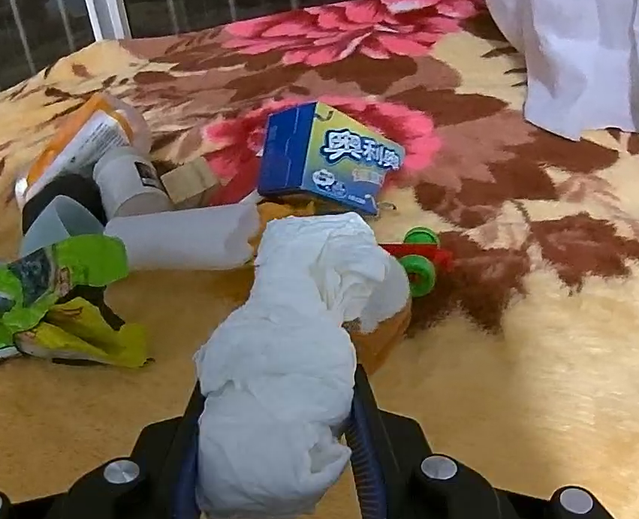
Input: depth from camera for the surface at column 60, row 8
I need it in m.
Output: ~0.69 meters
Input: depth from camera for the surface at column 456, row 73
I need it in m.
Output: ~0.47 meters
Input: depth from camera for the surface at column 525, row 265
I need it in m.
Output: ~0.24 meters
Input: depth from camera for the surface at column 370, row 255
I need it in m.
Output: ~0.14 meters
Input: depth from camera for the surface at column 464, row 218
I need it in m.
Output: ~0.29 meters
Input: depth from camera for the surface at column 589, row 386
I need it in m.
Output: ~0.16 meters
